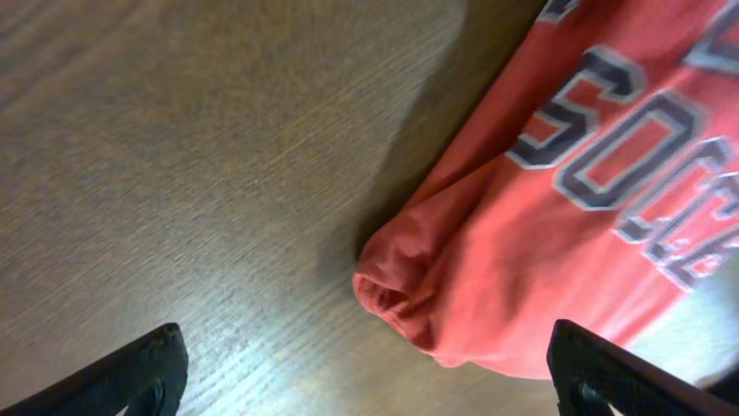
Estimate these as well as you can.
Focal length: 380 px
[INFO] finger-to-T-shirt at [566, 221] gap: 10.2 cm
